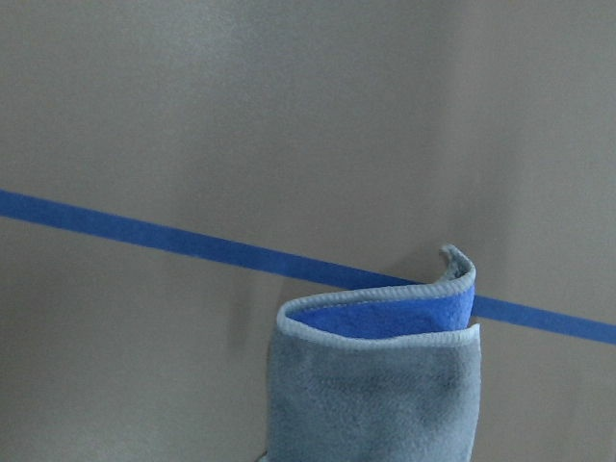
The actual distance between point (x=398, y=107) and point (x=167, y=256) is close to 0.123 m.
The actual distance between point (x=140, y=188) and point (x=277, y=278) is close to 0.069 m.
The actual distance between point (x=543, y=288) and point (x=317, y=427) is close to 0.133 m.
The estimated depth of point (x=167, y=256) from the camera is 0.187 m.
